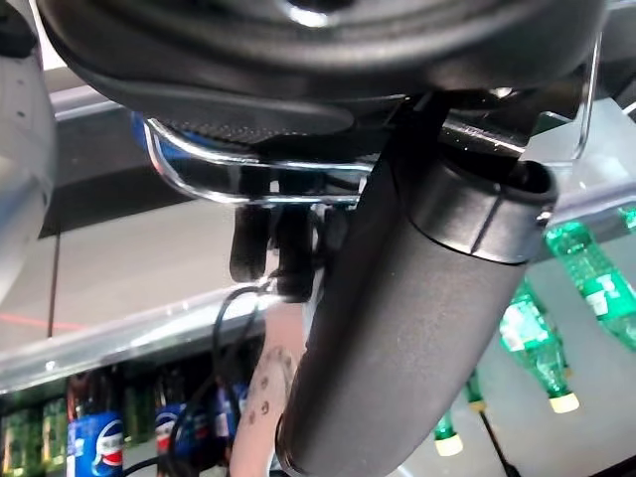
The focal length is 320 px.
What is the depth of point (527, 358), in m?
0.424
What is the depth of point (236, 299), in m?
0.429
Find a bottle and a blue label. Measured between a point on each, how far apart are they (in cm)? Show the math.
Bottle: at (529, 338), depth: about 42.7 cm
Blue label: at (95, 436), depth: about 39.1 cm
Offset in the image plane: about 56.5 cm
Depth offset = 42.7 - 39.1 = 3.6 cm
Total distance = sqrt(offset in the image plane^2 + depth offset^2) = sqrt(56.5^2 + 3.6^2) = 56.6 cm
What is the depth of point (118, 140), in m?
0.592
